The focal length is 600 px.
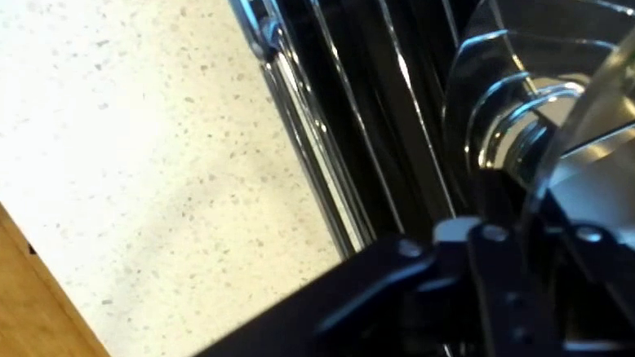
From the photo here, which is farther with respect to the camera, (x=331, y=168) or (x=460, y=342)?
(x=331, y=168)

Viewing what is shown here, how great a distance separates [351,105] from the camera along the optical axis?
260 mm

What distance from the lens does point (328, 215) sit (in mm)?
207

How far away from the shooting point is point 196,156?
0.351 m

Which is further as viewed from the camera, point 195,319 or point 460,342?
point 195,319

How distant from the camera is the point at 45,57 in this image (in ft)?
1.064

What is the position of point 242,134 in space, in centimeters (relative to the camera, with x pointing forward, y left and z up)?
(34.9, 4.2, 2.6)

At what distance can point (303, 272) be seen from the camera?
38.5 cm

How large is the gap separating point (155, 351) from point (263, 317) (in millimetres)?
317

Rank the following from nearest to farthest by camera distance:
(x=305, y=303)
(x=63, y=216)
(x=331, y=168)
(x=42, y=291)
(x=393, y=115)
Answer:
1. (x=305, y=303)
2. (x=331, y=168)
3. (x=393, y=115)
4. (x=63, y=216)
5. (x=42, y=291)

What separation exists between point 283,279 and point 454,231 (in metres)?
0.260

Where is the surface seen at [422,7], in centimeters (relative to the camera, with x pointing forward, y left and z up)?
(25.1, -4.5, 7.4)

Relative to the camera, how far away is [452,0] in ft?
0.824

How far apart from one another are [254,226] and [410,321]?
0.836 ft

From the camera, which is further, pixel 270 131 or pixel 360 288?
pixel 270 131

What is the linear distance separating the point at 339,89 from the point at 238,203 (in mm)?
129

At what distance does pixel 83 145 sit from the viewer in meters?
0.343

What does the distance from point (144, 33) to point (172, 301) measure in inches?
6.38

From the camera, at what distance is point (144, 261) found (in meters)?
0.371

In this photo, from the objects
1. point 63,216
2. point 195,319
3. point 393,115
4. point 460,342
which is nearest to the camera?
point 460,342

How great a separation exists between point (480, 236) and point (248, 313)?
11.37 inches

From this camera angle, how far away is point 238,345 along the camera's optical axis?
0.096 meters

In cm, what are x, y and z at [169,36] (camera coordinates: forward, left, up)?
(32.5, 7.7, 7.6)
